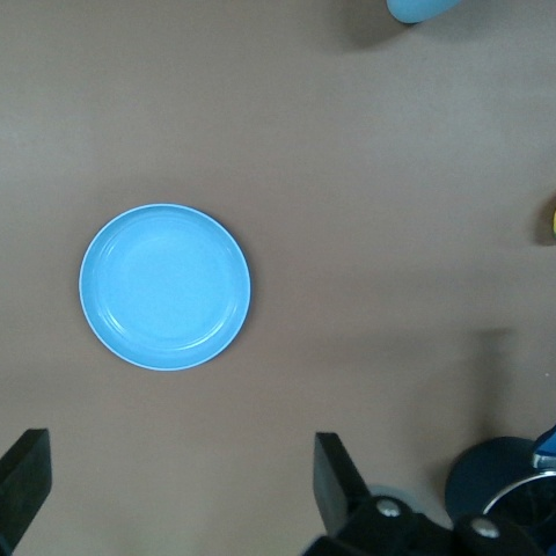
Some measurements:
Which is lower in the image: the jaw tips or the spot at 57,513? the spot at 57,513
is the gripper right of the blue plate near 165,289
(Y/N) Y
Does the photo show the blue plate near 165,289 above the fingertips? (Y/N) Y
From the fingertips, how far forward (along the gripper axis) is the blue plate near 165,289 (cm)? about 38.3 cm
